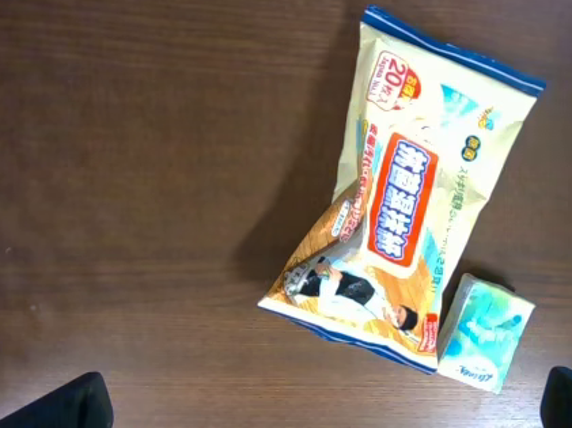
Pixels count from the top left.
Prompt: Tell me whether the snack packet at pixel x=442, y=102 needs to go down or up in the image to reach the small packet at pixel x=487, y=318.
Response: Down

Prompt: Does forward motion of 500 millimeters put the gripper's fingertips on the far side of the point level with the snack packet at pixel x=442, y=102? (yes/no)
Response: Yes

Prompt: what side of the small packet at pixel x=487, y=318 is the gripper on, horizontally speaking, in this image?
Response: Left

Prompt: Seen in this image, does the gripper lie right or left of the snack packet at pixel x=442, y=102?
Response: Left

